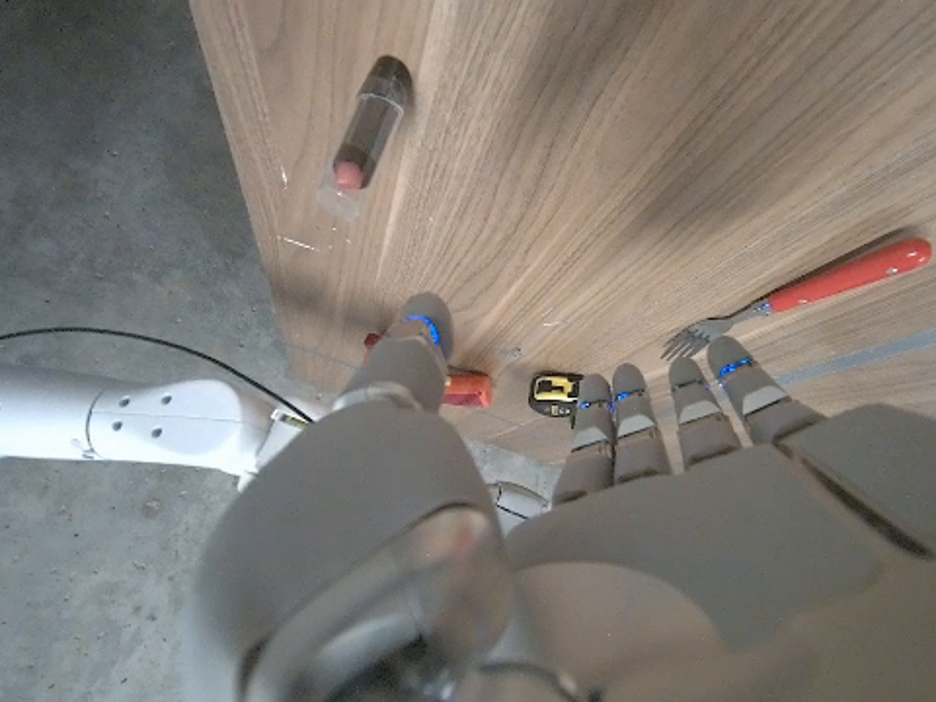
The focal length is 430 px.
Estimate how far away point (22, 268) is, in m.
0.698
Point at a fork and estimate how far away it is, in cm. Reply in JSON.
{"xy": [903, 256], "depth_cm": 21.8}
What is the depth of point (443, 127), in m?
0.233
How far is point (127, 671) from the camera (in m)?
0.644
